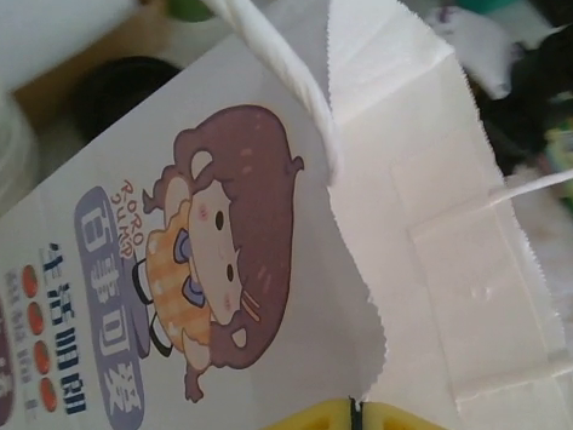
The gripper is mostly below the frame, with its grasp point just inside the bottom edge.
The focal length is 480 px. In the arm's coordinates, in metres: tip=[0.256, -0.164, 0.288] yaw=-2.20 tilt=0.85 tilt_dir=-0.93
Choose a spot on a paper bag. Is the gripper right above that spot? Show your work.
Paper bag: at (194, 233)
Going straight down, the gripper lands at: (234, 422)
Offset right in the picture ≈ -0.036 m
Offset up in the picture ≈ 0.052 m
Picture right, in the arm's axes = (cos(yaw), sin(yaw)) = (cos(-2.20), sin(-2.20)) = (-0.589, -0.808)
Picture up, in the arm's axes = (-sin(yaw), cos(yaw)) = (0.808, -0.589)
Move = offset right × picture right + offset up × picture up = -0.036 × (-0.589, -0.808) + 0.052 × (0.808, -0.589) = (0.063, -0.002) m
New position = tip + move = (0.256, -0.164) + (0.063, -0.002) = (0.319, -0.166) m
Distance to move = √(0.063² + (-0.002)²) = 0.063 m
Lined up (within 0.02 m)? 0.063 ≥ 0.02, so no
